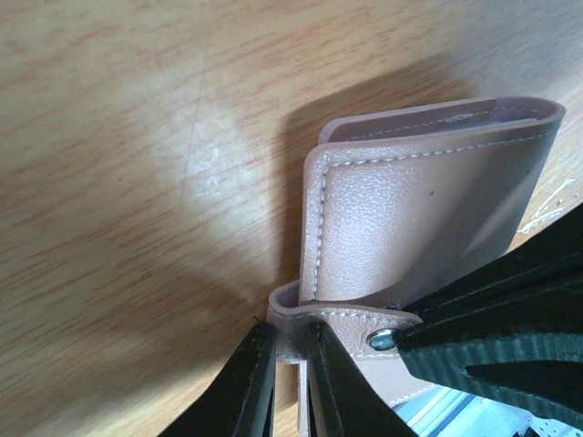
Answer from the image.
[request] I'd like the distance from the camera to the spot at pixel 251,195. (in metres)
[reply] 0.07 m
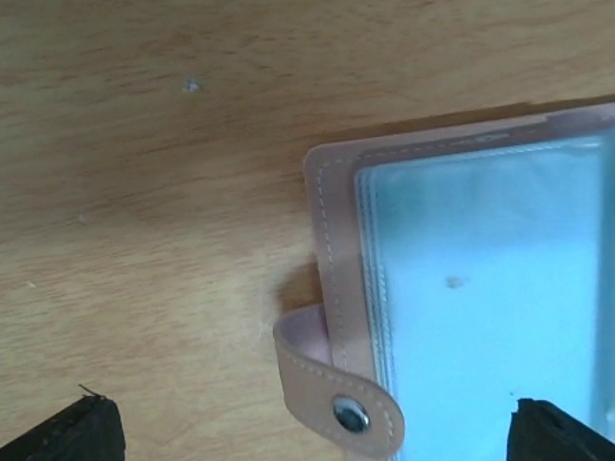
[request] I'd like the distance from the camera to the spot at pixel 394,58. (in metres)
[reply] 0.13 m
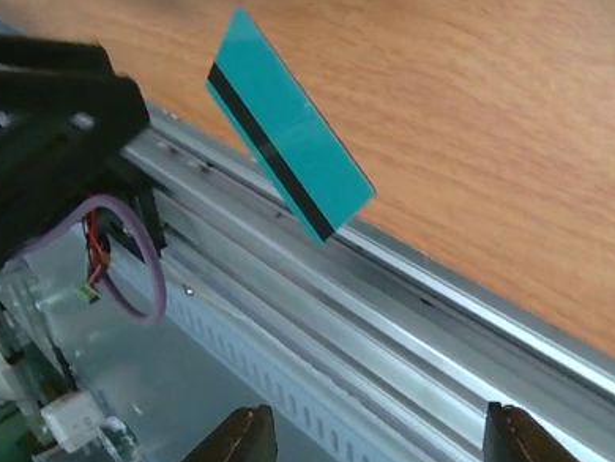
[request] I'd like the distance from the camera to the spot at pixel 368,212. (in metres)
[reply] 0.22 m
